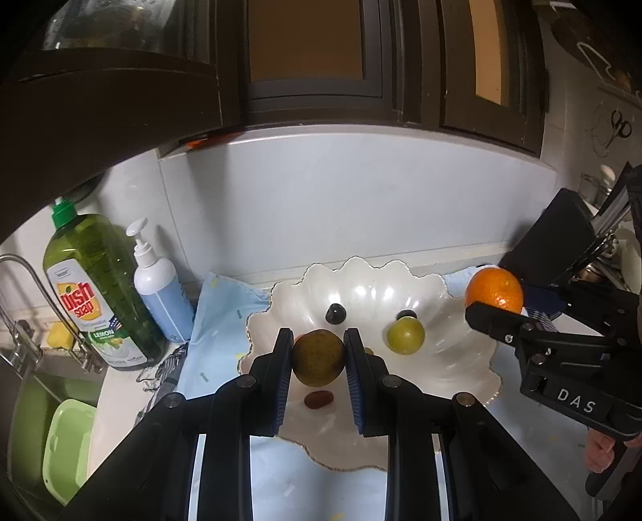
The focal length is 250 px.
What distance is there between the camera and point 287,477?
17.7 cm

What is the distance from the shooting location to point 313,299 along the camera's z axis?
33.2cm

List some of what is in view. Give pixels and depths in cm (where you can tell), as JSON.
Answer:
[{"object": "white scalloped bowl", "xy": [462, 353], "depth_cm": 25.0}, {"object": "white pump bottle", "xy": [161, 293], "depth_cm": 25.1}, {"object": "green fruit", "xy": [405, 335], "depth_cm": 26.7}, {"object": "brown date", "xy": [318, 399], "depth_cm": 23.4}, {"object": "green dish soap bottle", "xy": [100, 297]}, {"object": "yellow-green round fruit", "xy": [318, 358], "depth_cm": 10.2}]

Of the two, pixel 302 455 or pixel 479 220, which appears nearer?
pixel 302 455

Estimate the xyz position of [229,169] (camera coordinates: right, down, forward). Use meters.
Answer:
(-0.102, -0.119, 0.255)

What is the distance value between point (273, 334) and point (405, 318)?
15.8 cm

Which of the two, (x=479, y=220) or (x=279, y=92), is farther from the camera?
(x=479, y=220)

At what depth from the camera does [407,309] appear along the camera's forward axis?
1.054 ft

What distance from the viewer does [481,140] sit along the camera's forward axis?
0.331m

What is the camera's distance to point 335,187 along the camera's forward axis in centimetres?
29.6

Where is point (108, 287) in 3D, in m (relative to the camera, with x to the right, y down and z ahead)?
(-0.234, 0.016, 0.202)

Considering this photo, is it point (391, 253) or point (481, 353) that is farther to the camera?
point (391, 253)

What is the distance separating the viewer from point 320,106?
13.63 inches

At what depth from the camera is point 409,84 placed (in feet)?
0.988

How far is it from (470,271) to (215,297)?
424 mm

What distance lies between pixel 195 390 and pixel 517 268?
57.2 cm

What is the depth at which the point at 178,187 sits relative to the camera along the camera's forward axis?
0.251m

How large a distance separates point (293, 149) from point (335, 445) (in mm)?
309
